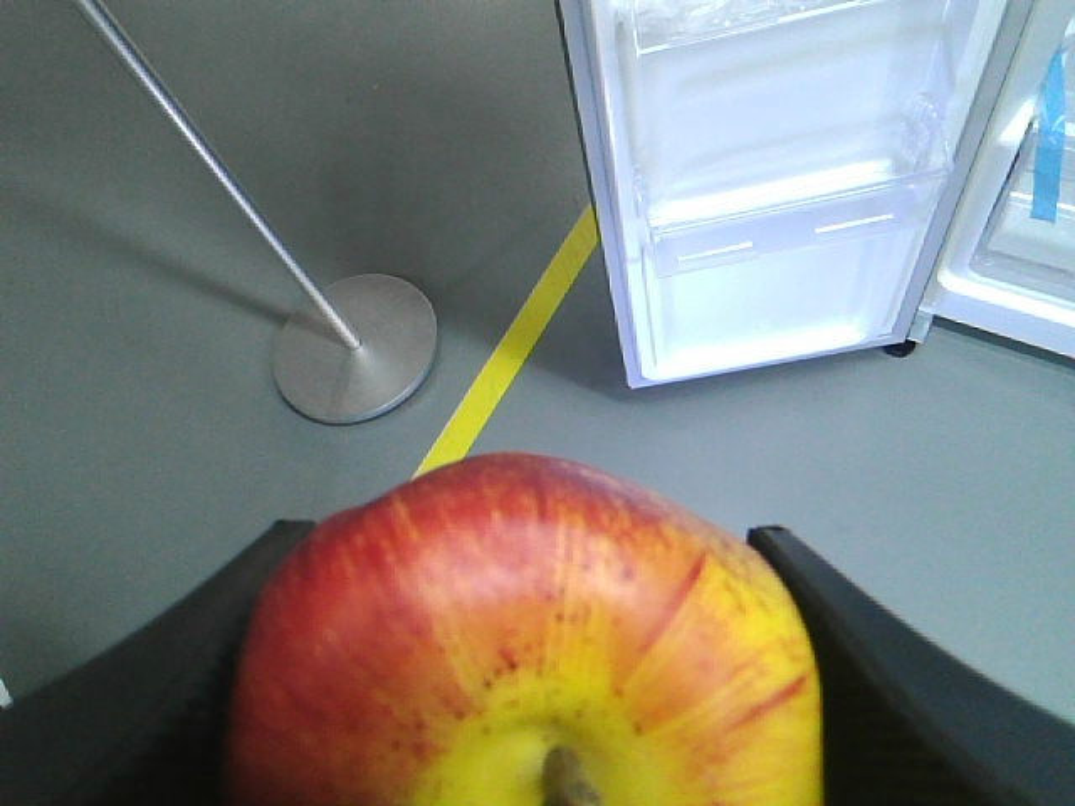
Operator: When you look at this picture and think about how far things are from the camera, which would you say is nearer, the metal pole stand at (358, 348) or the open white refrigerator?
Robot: open white refrigerator
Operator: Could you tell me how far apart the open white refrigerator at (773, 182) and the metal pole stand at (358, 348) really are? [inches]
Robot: 29.7
